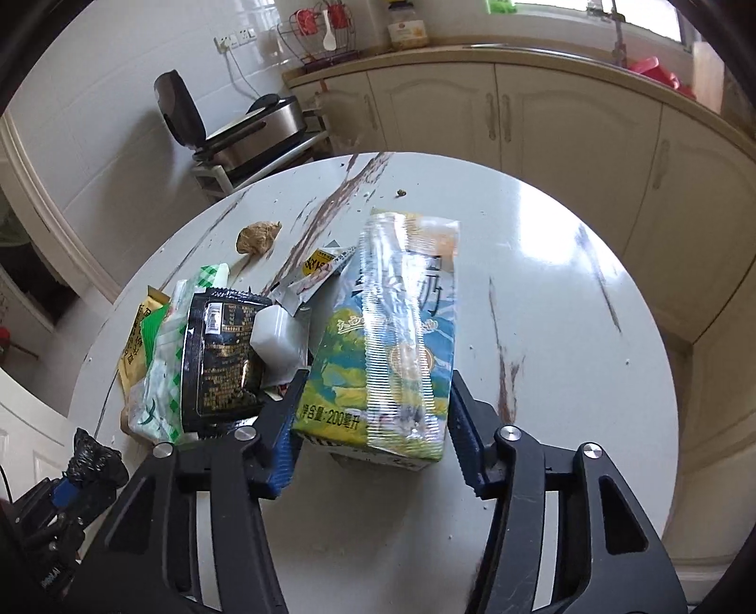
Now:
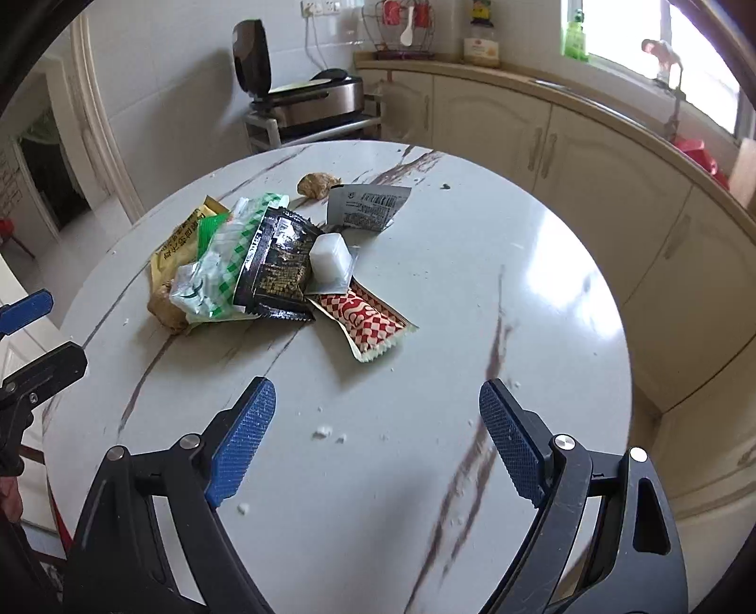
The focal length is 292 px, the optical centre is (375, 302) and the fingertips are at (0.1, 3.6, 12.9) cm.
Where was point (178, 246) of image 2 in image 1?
[137, 348]
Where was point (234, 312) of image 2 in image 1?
[188, 439]
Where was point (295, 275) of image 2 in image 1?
[238, 376]
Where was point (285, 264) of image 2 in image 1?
[226, 364]
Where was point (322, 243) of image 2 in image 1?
[259, 325]
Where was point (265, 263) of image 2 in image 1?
[203, 371]
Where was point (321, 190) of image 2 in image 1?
[261, 243]
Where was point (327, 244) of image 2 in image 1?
[266, 326]
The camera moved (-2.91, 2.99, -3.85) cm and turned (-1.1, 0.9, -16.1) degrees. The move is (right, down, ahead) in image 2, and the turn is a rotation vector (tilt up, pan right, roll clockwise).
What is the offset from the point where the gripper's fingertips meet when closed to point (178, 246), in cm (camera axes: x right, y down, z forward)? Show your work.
Same point in image 1: (137, 348)
Lens distortion: too large to triangulate
Depth ≈ 23.0 cm
Right of the camera ≈ -18.9 cm
Down from the camera ≈ -5.3 cm
Offset = (right, down, depth) − fingertips = (-18.9, -5.3, 23.0) − (0.1, 3.6, 12.9) = (-19.0, -8.9, 10.1) cm
Would the fingertips close on that exact spot? no
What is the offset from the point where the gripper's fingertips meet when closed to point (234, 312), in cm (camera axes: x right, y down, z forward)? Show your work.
Same point in image 1: (188, 439)
Lens distortion: too large to triangulate
Depth ≈ 15.3 cm
Right of the camera ≈ -8.1 cm
Down from the camera ≈ 0.6 cm
Offset = (right, down, depth) − fingertips = (-8.1, 0.6, 15.3) − (0.1, 3.6, 12.9) = (-8.2, -3.0, 2.4) cm
Would the fingertips close on that exact spot? no
